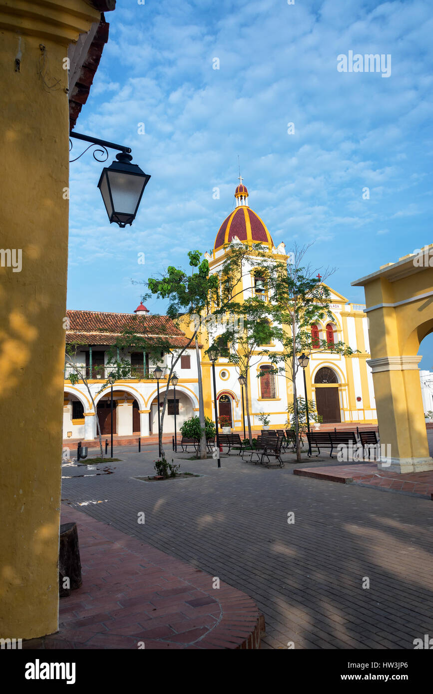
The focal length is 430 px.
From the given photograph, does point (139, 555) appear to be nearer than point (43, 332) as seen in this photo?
No

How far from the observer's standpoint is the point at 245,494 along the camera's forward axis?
9094 mm

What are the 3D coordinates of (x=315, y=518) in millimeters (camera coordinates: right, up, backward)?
(1537, -2667, -6723)

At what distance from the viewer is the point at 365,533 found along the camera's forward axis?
5750 millimetres

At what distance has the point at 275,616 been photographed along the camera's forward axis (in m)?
3.54

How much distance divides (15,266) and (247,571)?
378 cm

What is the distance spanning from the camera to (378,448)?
1094 centimetres

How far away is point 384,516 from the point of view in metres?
6.62

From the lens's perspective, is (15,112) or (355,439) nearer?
(15,112)

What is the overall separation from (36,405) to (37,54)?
242cm

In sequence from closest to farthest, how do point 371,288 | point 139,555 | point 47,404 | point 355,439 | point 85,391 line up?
point 47,404, point 139,555, point 371,288, point 355,439, point 85,391

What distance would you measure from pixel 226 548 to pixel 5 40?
17.9 ft

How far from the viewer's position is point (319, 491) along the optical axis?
353 inches

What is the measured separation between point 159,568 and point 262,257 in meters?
25.7

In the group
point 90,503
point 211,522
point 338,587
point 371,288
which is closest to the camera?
point 338,587

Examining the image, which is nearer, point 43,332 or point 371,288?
point 43,332

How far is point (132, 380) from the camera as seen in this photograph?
91.6ft

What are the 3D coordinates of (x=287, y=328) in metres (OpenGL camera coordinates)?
(5.08, 1.30, -30.75)

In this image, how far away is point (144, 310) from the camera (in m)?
36.4

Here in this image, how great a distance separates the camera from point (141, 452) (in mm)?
21359

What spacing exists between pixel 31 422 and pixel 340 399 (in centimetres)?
3242

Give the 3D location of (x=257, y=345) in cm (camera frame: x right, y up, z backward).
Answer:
(181, 5, -1889)

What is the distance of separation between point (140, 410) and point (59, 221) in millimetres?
26310
